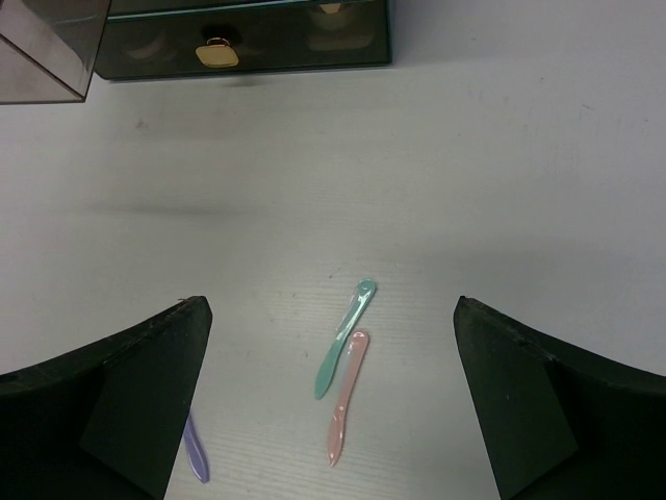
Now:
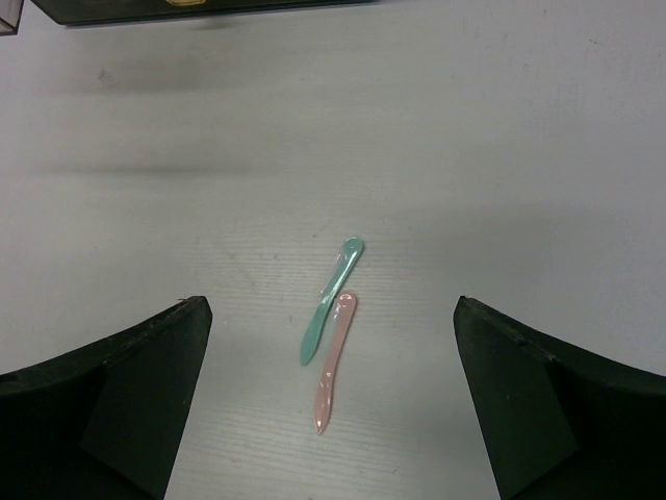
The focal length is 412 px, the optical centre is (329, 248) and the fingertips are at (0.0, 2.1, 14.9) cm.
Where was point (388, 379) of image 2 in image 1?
[398, 414]
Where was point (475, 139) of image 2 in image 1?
[479, 189]
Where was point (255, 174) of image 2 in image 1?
[276, 218]
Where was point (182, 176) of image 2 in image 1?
[209, 218]
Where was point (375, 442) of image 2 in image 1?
[384, 475]
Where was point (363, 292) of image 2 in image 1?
[375, 330]
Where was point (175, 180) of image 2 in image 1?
[202, 222]
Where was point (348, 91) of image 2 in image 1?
[363, 144]
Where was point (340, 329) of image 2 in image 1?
[352, 365]
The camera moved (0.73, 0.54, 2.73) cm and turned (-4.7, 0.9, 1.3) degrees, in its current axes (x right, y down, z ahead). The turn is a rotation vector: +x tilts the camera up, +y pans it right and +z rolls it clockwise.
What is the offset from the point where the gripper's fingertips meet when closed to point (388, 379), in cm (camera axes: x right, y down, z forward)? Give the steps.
Same point in image 1: (398, 414)
Lens distortion: small
With the camera's turn undone = (398, 414) rotated by (4.7, -0.9, -1.3) degrees = (393, 374)
Disparity in x = 393 − 388 = 5 px, too small to triangulate
Depth ≈ 29.9 cm
Right of the camera = (x − centre x) × depth / focal length = (388 − 329) × 29.9 / 412 = 4.3 cm
Down from the camera = (y − centre y) × depth / focal length = (379 − 248) × 29.9 / 412 = 9.5 cm
From the fingertips = (right, down, depth) − fingertips = (4.3, 9.5, 29.9) − (0.0, 2.1, 14.9) = (4.3, 7.4, 15.0) cm
Between the fingers? no
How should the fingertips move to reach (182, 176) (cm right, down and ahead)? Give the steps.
Same point in image 1: (209, 218)
Lens distortion: small
With the camera's turn undone = (209, 218) rotated by (4.7, -0.9, -1.3) degrees = (200, 186)
Disparity in x = 200 − 182 = 18 px
Pixels from centre = 200 − 329 = -129 px
Depth = (focal length × move right − pixels from centre × move ahead) / disparity = (412 × 0.73 − (-129) × 2.73) / 18 = (300.76 − (-352.17)) / 18 = 652.93 / 18 = 36.3 cm
Right of the camera = (x − centre x) × depth / focal length = (182 − 329) × 36.3 / 412 = -13.0 cm
Down from the camera = (y − centre y) × depth / focal length = (176 − 248) × 36.3 / 412 = -6.3 cm
From the fingertips = (right, down, depth) − fingertips = (-13.0, -6.3, 36.3) − (0.0, 2.1, 14.9) = (-13.0, -8.4, 21.4) cm
Between the fingers? no
